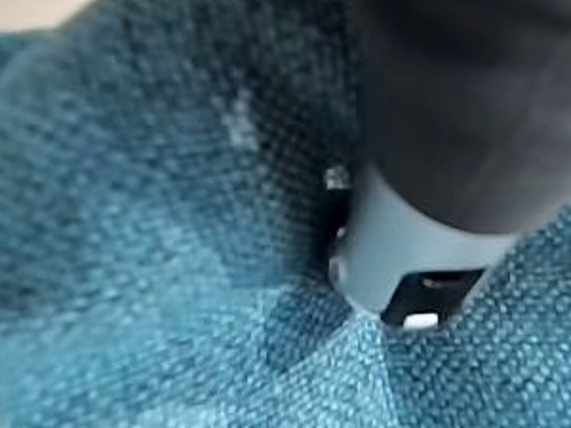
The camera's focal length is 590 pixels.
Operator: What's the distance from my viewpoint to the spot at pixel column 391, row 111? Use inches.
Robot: approx. 3 in
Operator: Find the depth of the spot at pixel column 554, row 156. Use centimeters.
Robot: approx. 6 cm
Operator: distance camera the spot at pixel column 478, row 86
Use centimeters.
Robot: approx. 6 cm
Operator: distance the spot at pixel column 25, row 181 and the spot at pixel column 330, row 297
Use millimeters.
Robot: approx. 53 mm
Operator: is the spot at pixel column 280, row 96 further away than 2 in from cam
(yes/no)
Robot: yes
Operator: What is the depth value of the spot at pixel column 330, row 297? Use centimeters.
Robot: approx. 11 cm
